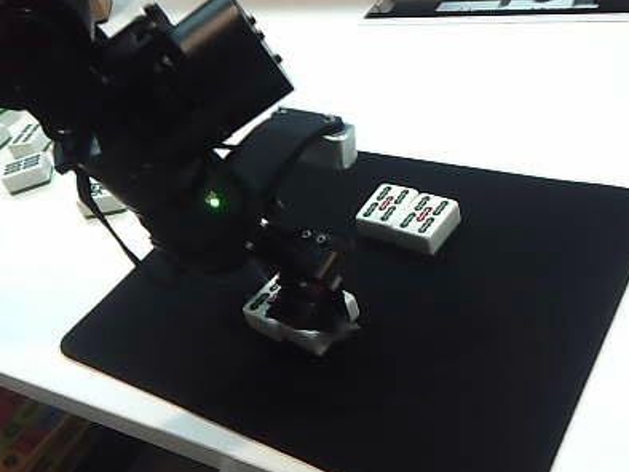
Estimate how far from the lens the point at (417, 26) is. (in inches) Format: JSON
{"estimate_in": 32.4}
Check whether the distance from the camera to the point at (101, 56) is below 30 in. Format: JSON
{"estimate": true}
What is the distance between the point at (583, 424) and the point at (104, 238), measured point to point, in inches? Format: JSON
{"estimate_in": 17.1}
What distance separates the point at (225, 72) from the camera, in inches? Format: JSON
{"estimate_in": 13.6}
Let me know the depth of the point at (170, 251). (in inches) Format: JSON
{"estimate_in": 16.4}
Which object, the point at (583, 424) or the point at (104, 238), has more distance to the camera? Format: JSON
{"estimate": "point at (104, 238)"}
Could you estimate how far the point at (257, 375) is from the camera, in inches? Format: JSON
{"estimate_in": 19.0}
